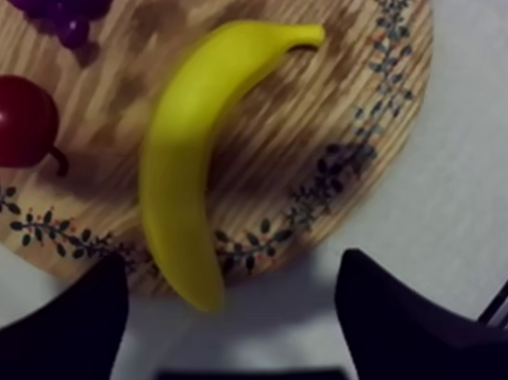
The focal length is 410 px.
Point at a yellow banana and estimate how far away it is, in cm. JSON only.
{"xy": [176, 168], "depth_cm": 18.4}
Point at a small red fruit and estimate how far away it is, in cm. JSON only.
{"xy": [9, 120], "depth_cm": 18.3}
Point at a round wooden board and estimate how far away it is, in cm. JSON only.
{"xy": [338, 115], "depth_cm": 21.5}
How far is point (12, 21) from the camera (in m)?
0.214
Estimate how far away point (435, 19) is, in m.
0.209
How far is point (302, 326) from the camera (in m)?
0.240
